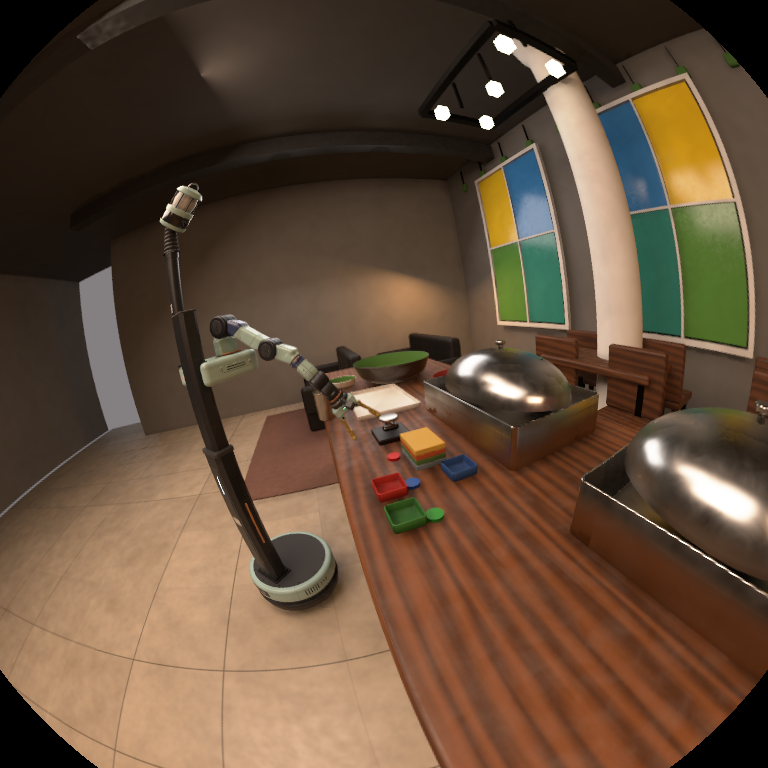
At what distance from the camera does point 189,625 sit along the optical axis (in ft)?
2.735

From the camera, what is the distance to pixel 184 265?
351.7 cm

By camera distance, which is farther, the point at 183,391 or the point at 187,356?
the point at 183,391

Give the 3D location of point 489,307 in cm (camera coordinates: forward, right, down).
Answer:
(431.7, 169.5, -122.9)

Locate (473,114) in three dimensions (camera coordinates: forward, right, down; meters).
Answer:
(2.233, 1.059, -3.187)

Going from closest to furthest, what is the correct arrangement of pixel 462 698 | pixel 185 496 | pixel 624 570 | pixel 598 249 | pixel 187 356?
1. pixel 462 698
2. pixel 624 570
3. pixel 187 356
4. pixel 598 249
5. pixel 185 496

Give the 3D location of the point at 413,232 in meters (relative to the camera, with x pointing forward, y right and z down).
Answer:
(4.393, 0.497, -2.555)

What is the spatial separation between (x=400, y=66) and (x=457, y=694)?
3.459 metres

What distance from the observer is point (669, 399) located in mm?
1256

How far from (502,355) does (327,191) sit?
14.633 feet

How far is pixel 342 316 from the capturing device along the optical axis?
4.397 metres

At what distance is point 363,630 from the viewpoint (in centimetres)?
90.8

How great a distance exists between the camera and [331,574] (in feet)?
3.632

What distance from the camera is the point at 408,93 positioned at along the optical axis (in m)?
1.870

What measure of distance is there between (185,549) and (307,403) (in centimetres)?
194.1

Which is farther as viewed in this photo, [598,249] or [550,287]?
[550,287]

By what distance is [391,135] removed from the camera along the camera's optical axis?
2.595 metres

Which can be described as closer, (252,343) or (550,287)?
(252,343)

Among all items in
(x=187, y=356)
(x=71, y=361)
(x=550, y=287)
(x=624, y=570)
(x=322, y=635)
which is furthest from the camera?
(x=71, y=361)

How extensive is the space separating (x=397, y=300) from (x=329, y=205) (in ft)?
6.388

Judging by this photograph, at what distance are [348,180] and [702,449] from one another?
515.7 cm

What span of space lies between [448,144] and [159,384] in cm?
560.8

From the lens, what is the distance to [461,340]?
503.3 centimetres
